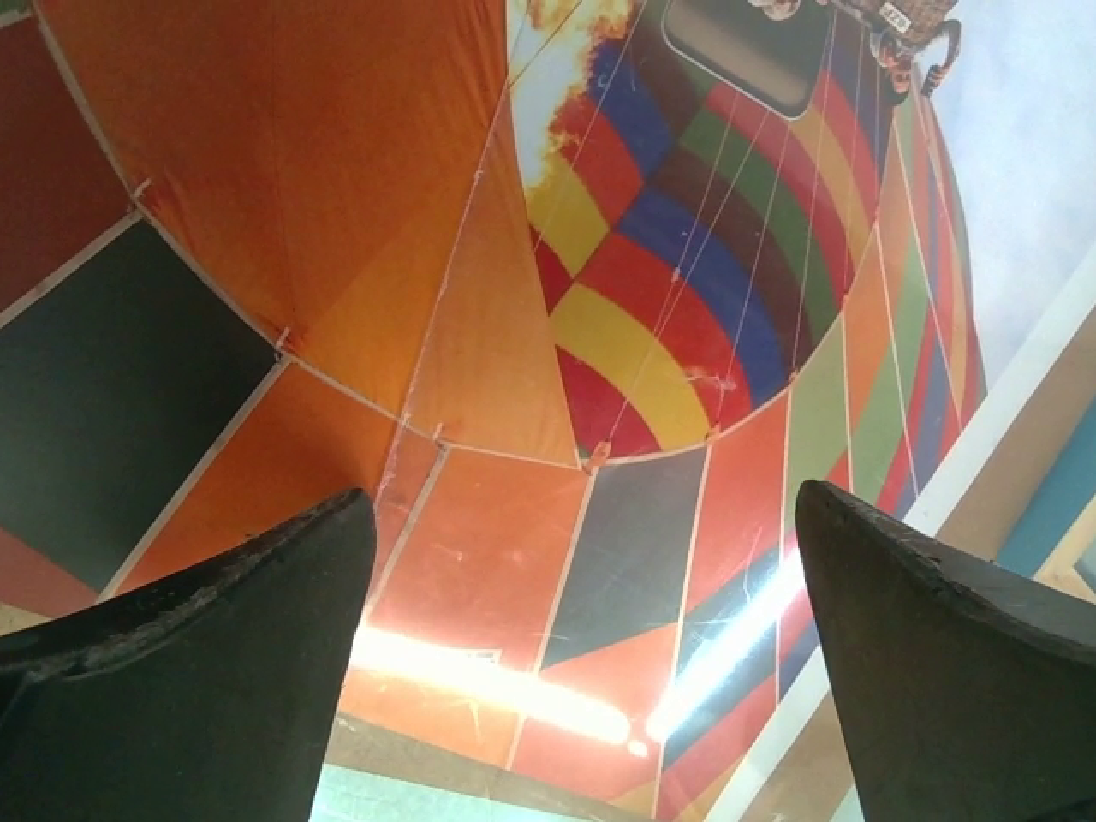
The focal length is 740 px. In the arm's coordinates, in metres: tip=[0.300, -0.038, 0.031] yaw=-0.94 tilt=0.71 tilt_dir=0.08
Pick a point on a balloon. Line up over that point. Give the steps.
Balloon: pixel (437, 256)
Going straight down, the gripper lands at: (545, 469)
Error right in the image ≈ -0.021 m
Error up in the image ≈ 0.049 m
Image right, in the arm's axes = (cos(yaw), sin(yaw)) = (cos(-0.94), sin(-0.94)) = (0.590, -0.808)
Image up, in the arm's axes = (-sin(yaw), cos(yaw)) = (0.808, 0.590)
Move = error right * image right + error up * image up = -0.021 * (0.590, -0.808) + 0.049 * (0.808, 0.590) = (0.027, 0.046) m
Goal = tip + move = (0.300, -0.038) + (0.027, 0.046) = (0.327, 0.008) m
Length of the move = sqrt(0.027^2 + 0.046^2) = 0.053 m
Lined up before the move (within 0.02 m)? 0.053 >= 0.02, so no
